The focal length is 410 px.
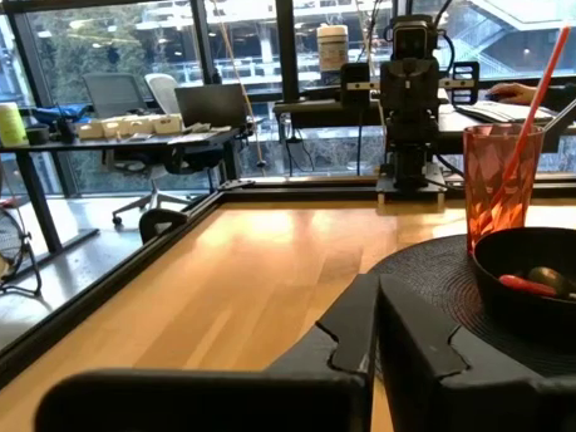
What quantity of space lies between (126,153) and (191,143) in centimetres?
126.5

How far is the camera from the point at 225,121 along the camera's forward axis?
2375mm

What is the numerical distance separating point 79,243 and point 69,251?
0.147 metres

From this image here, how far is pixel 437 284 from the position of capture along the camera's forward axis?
447 millimetres

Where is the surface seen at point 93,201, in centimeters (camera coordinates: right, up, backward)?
(-174.2, 12.9, -390.1)

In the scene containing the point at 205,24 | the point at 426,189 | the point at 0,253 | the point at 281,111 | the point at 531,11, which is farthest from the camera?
the point at 205,24

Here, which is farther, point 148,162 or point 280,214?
point 148,162

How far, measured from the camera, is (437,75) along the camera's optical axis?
530 mm

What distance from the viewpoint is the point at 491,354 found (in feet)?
0.199

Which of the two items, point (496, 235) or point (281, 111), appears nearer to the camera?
point (496, 235)

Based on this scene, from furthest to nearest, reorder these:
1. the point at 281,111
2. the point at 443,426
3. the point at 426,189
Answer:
the point at 281,111
the point at 426,189
the point at 443,426

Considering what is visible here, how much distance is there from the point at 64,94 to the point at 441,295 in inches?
164.84

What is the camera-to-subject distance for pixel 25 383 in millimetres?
383

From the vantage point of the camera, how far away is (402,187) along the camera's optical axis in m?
0.733

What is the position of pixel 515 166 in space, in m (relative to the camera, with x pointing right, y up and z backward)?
(0.250, 0.055, -0.421)

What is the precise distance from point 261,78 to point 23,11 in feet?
6.715

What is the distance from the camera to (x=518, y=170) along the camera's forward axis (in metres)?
0.425

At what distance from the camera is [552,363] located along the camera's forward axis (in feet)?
0.999

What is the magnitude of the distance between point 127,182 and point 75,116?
1.253 meters

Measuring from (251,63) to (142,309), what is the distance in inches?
129.72

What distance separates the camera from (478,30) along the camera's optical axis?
2.946m

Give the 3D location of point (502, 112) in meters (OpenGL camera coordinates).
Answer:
(0.570, 0.276, -1.022)

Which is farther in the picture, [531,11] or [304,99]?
[531,11]
